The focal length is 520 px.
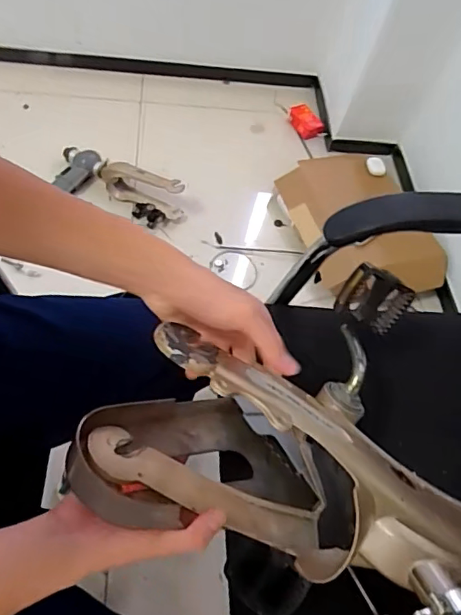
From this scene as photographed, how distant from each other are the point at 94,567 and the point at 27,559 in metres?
0.049

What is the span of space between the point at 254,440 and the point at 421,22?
1.451 meters

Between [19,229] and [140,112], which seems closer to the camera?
[19,229]

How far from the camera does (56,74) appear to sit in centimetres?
157.1

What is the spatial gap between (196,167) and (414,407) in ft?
3.418

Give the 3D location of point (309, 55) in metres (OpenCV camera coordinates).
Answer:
(0.253, -0.811, 1.585)

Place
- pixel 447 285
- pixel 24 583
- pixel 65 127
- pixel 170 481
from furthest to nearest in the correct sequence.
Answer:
pixel 65 127
pixel 447 285
pixel 170 481
pixel 24 583

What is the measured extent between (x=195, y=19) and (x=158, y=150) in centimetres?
41.4

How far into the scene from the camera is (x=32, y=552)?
40.1 centimetres

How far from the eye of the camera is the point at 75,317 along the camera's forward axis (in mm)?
567

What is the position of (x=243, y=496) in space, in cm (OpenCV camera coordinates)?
(1.0, 16.5, 48.0)

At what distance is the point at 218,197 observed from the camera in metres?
1.470

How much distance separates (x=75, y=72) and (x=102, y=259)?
1.440m

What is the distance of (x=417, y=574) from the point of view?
437 millimetres

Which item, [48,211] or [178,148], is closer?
[48,211]

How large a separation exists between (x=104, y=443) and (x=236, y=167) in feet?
4.006

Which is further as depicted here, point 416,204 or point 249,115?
point 249,115

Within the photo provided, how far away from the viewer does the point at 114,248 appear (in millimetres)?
402

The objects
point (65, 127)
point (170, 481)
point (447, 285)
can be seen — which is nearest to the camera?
point (170, 481)

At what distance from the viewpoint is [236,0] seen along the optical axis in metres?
1.457

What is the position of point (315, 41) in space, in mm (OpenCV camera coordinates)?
(270, -844, 1557)

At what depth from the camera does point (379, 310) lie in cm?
62.8

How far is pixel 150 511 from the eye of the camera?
39.1 centimetres
